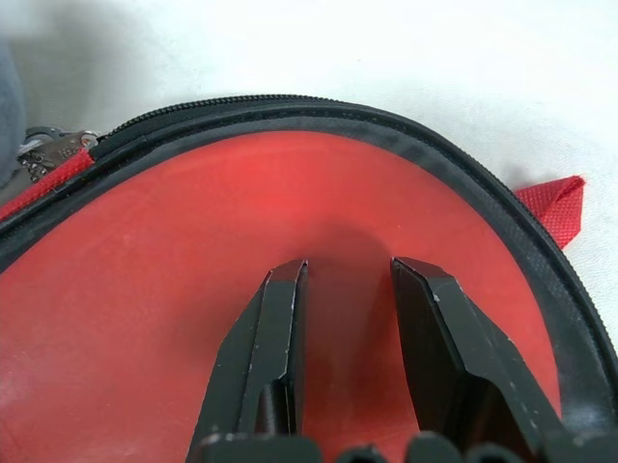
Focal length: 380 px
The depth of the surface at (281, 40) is 0.15 m.
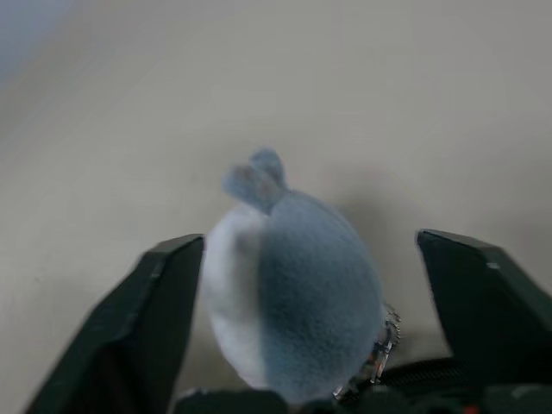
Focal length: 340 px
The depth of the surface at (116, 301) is 0.06 m.
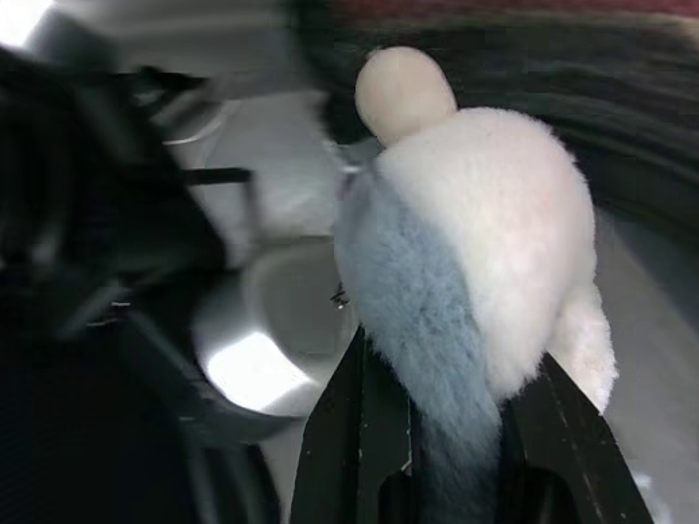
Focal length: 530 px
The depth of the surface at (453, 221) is 0.07 m.
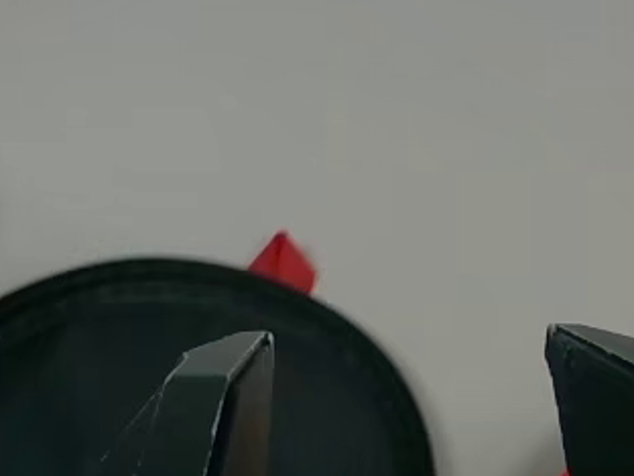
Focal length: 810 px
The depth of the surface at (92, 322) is 0.23 m.
